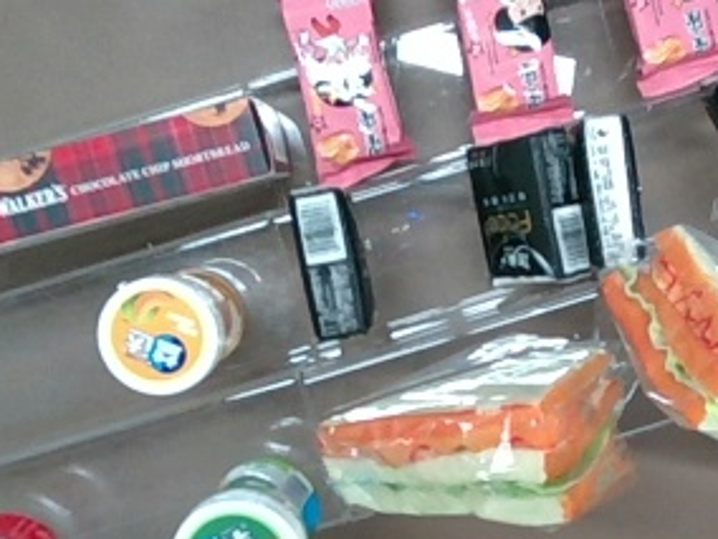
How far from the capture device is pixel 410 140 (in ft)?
1.86

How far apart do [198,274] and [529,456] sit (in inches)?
8.81

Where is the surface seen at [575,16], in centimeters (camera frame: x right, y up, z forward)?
(13.3, 15.4, 60.4)

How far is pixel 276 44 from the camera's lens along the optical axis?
0.62 metres

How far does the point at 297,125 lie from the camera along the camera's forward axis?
61.2 cm

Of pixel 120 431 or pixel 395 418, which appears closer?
pixel 395 418

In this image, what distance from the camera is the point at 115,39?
630 mm

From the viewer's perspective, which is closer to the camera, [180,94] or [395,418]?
[395,418]

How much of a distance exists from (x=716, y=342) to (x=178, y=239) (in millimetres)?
343

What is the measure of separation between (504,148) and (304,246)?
0.357 ft

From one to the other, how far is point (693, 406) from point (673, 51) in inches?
9.72

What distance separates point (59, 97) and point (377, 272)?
8.70 inches

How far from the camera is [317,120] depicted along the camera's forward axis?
55.5cm

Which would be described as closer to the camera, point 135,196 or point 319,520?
point 319,520

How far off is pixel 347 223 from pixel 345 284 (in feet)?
0.10

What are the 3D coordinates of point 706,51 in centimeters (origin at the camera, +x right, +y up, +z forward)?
(19.7, 12.3, 54.7)

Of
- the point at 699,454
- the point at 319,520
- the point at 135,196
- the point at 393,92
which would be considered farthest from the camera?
the point at 699,454

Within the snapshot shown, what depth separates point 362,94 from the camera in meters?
0.55

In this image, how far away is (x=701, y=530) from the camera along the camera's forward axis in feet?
2.02

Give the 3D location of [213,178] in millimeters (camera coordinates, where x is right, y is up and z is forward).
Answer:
(-72, 45, 515)

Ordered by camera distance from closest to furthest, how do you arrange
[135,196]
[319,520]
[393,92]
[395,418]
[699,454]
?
[395,418] → [319,520] → [135,196] → [393,92] → [699,454]

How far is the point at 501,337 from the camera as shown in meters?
0.57

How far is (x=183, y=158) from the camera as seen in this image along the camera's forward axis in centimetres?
51.5
